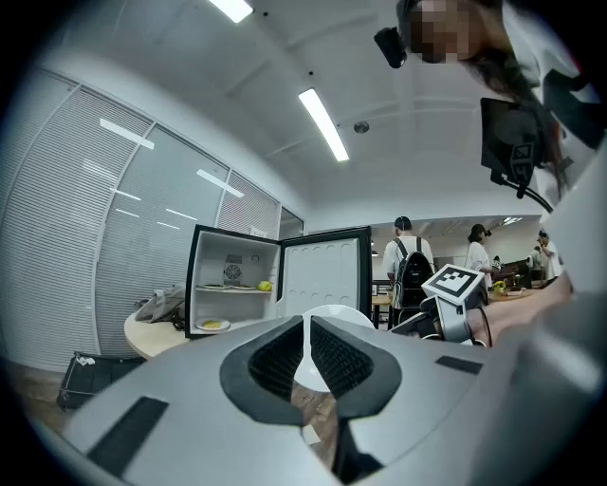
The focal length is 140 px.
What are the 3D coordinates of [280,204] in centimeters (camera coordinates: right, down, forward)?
(-47.5, -75.9, 267.5)

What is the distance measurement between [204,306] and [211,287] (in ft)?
0.668

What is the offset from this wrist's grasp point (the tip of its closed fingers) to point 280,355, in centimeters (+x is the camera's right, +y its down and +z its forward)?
(-2.3, 1.5, -3.6)

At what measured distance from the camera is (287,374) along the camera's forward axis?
0.078 meters

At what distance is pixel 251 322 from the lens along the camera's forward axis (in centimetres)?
63.9

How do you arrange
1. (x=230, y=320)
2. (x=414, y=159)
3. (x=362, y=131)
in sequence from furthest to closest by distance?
(x=414, y=159)
(x=362, y=131)
(x=230, y=320)

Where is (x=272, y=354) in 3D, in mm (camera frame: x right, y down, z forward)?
(-18, 63, 68)

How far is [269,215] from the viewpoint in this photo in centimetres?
245.7

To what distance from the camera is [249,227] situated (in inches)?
81.48

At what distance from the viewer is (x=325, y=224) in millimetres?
3193

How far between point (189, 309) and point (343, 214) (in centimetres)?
297.8

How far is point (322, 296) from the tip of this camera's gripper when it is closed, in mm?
426

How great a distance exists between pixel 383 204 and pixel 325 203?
1.301 metres

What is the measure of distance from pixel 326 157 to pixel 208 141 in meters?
2.250

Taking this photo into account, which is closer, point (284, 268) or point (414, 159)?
point (284, 268)

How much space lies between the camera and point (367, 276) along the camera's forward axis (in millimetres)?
416

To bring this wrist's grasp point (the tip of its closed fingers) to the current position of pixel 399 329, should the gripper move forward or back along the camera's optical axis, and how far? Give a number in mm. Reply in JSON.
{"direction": "forward", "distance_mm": 34}

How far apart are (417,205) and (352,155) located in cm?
163.3

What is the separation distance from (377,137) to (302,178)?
191.5 cm

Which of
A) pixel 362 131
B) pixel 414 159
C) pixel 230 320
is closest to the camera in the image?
pixel 230 320

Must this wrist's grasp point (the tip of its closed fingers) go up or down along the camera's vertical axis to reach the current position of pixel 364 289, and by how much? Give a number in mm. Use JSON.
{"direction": "down", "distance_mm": 89}

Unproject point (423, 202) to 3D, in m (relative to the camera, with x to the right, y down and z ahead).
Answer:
(2.128, -0.744, 2.095)

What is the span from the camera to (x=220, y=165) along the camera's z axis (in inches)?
63.87

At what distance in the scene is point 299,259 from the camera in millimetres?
613

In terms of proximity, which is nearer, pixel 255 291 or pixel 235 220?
pixel 255 291

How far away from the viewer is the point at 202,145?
1358 mm

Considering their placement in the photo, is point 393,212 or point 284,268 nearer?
point 284,268
